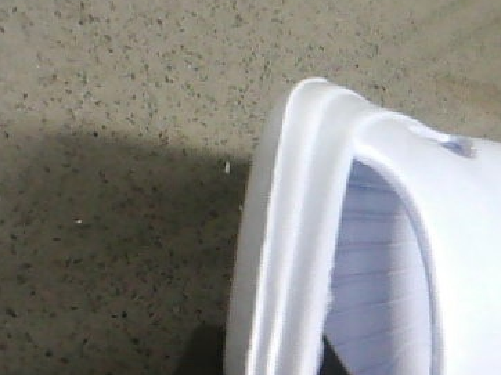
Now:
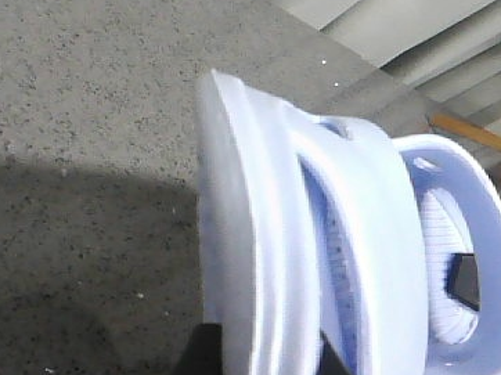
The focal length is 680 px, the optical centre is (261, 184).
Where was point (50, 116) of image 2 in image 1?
out of view
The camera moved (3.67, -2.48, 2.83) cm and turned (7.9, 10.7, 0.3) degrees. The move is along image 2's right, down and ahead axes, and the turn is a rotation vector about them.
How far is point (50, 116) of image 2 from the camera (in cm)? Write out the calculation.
Match in image 1: out of view, so can't triangulate
Depth ≈ 33.4 cm
